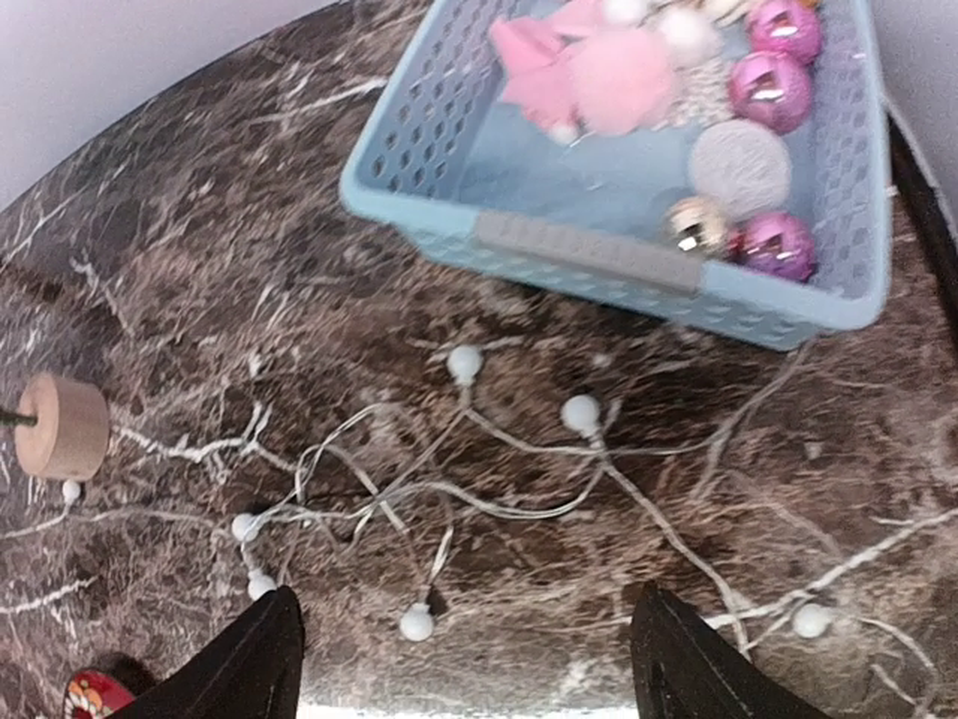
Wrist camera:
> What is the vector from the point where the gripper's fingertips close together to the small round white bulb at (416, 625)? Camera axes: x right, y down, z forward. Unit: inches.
(-0.9, 3.0, 5.2)
